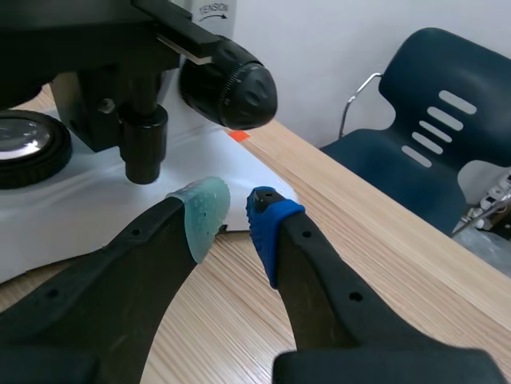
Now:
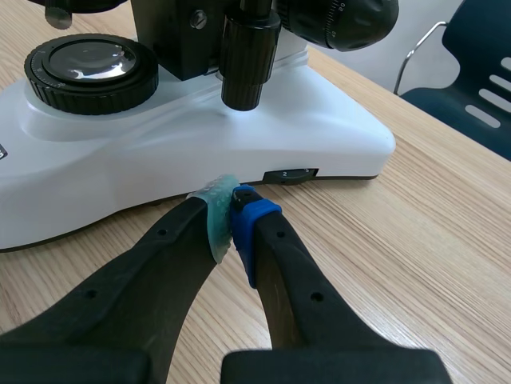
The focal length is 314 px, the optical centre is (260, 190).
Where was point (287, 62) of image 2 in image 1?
[201, 130]
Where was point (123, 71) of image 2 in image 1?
[37, 148]
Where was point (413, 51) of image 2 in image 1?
[354, 97]
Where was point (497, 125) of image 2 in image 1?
[429, 164]
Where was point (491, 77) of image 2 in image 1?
[420, 122]
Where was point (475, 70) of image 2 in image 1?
[407, 115]
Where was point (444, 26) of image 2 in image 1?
[379, 77]
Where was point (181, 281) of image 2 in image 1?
on the gripper
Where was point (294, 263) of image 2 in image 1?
on the gripper
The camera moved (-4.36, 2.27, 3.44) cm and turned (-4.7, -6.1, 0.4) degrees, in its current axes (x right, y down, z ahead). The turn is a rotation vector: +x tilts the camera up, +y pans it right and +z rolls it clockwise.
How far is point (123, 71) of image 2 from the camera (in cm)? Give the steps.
Same point in image 1: (37, 148)
Lens distortion: small
Corrected for the turn = (37, 148) rotated by (4.7, 6.1, -0.4) degrees = (81, 126)
Shift in y = 126 − 71 = 55 px
Pixels from centre = 126 − 190 = -64 px
Depth = (focal length × move down − pixels from centre × move ahead) / shift = (314 × 2.27 − (-64) × 3.44) / 55 = (712.78 − (-220.16)) / 55 = 932.94 / 55 = 17.0 cm
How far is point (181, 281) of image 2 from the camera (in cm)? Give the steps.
Same point in image 1: it moves with the camera, so can't triangulate
Depth ≈ 9.3 cm
